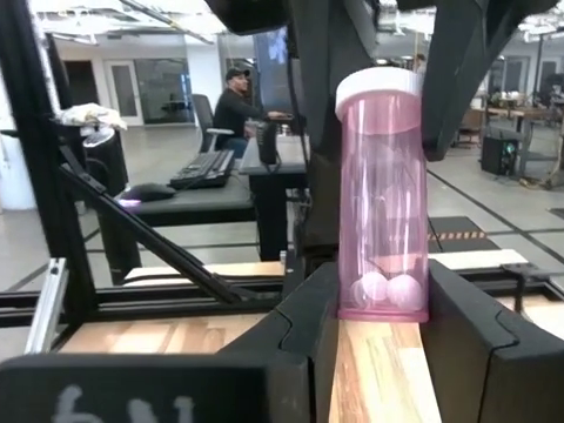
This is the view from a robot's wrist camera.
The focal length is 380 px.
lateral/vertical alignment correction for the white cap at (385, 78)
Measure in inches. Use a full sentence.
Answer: The horizontal and vertical correction to target the white cap at (385, 78) is 0.1 inches right and 2.1 inches up.
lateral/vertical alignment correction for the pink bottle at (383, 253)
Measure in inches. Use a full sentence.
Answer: The horizontal and vertical correction to target the pink bottle at (383, 253) is 0.0 inches right and 0.5 inches up.
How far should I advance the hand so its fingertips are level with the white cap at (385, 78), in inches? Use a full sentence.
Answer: Depth-wise, along the approach, the white cap at (385, 78) lies in front of the fingers by 0.5 inches.
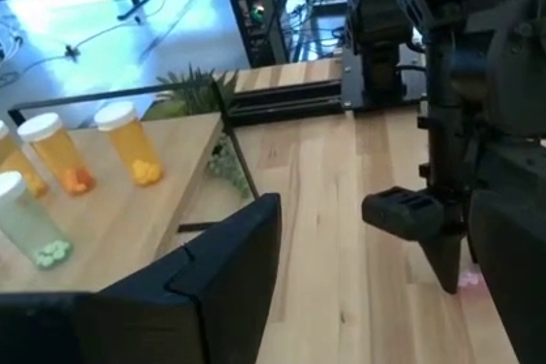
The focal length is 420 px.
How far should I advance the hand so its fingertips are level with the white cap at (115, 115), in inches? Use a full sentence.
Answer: Depth-wise, along the approach, the white cap at (115, 115) lies in front of the fingers by 6.8 inches.
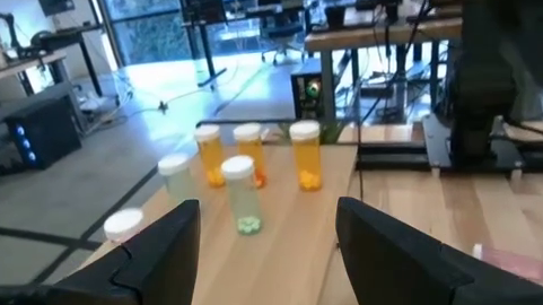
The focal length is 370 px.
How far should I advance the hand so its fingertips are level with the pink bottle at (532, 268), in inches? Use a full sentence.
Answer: Depth-wise, along the approach, the pink bottle at (532, 268) lies in front of the fingers by 9.0 inches.
